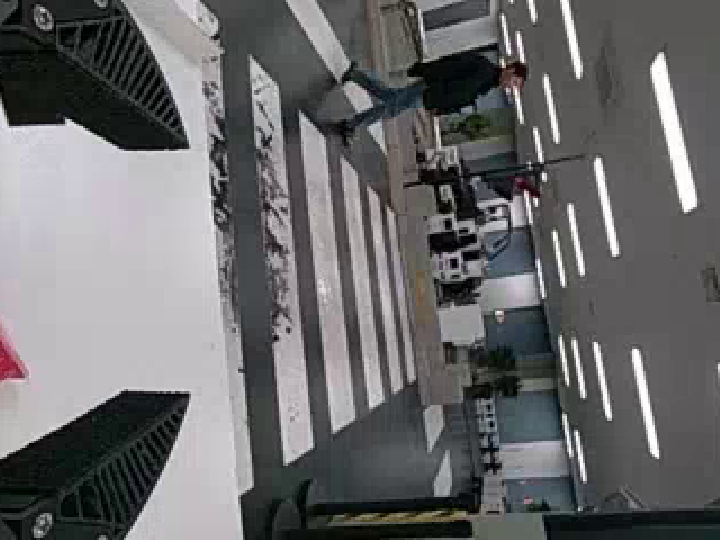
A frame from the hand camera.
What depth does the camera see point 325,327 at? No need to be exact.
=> 332 centimeters.
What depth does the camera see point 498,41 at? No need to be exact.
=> 1352 centimeters.
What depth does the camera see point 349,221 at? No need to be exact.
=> 435 centimeters.
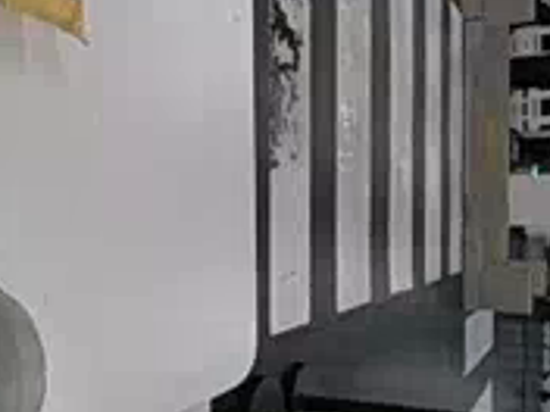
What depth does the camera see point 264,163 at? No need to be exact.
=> 248 centimeters.
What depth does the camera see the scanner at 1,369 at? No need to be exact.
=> 26 centimeters.
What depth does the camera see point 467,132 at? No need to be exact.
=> 644 centimeters.
